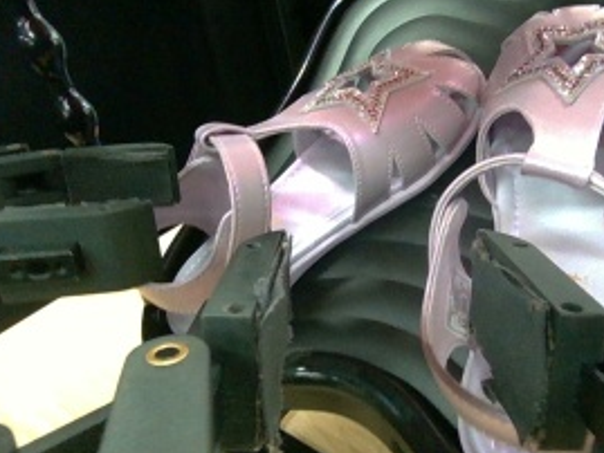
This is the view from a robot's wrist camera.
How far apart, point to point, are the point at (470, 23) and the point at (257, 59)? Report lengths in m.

1.254

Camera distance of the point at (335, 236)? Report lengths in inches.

8.3

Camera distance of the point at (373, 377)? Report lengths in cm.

16.6

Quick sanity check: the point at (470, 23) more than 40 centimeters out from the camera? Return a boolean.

false

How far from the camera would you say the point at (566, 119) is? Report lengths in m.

0.133

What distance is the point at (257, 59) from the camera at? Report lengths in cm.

143.6

